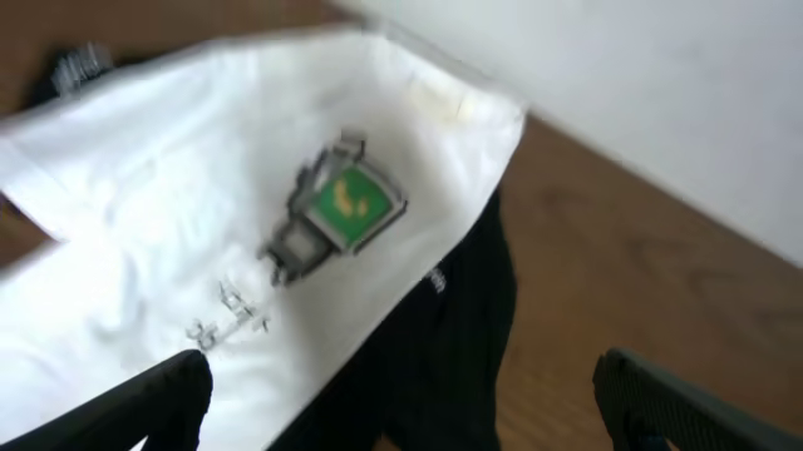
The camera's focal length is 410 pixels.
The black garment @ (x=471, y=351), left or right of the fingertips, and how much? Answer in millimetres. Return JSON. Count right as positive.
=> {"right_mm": 54}
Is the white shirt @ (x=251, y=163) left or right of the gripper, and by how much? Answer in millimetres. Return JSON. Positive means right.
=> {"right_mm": -126}
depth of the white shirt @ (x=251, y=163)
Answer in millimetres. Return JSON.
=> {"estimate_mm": 333}
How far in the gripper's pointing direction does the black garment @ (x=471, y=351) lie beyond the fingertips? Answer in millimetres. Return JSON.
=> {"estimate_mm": 182}
